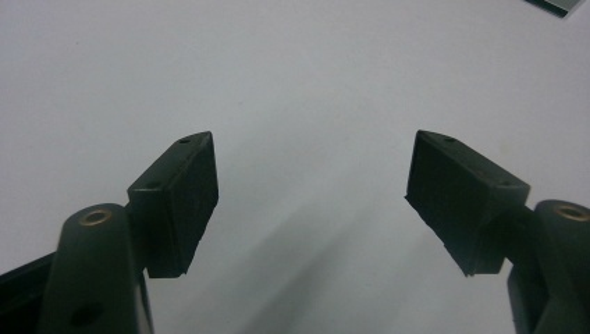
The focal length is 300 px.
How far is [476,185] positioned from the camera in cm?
7.8

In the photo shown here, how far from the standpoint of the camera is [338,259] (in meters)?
0.134

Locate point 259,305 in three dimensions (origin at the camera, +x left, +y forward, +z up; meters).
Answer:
(0.014, 0.122, -0.056)

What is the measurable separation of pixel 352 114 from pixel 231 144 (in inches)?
2.91

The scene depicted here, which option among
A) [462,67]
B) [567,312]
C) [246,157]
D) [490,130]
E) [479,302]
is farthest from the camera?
[462,67]

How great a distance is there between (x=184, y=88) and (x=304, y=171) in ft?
0.302

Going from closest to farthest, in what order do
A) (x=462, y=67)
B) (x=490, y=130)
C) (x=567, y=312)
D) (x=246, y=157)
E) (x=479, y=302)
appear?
(x=567, y=312) → (x=479, y=302) → (x=246, y=157) → (x=490, y=130) → (x=462, y=67)

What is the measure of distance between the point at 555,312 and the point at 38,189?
0.624ft

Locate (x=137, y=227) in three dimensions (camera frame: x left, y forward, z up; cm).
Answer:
(3.9, 7.4, -1.5)

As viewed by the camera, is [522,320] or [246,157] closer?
[522,320]

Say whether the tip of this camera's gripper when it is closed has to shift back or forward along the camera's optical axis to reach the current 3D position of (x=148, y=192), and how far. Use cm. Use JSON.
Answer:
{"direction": "back", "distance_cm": 3.6}

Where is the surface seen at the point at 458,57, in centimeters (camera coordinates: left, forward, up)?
(-12.0, 22.0, 8.0)

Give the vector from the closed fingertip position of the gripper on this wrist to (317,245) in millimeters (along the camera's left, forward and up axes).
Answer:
(-6, 30, -40)

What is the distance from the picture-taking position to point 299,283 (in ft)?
0.419

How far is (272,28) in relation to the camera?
22.4 cm

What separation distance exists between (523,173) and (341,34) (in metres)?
0.151

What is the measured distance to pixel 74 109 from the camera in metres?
0.170

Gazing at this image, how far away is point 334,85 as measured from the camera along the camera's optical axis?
19.5 cm

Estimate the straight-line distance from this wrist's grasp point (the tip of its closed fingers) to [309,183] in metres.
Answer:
0.049

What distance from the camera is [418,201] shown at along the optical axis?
0.341 ft

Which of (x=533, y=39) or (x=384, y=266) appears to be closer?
(x=384, y=266)

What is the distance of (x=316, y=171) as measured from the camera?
0.158 metres

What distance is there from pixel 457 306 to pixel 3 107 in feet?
0.825

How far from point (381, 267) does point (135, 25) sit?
0.226 m

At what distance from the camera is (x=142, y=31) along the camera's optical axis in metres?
0.212

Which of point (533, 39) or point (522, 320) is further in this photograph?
point (533, 39)

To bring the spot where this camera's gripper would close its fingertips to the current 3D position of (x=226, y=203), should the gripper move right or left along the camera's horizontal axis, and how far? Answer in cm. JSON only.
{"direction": "left", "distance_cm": 3.8}
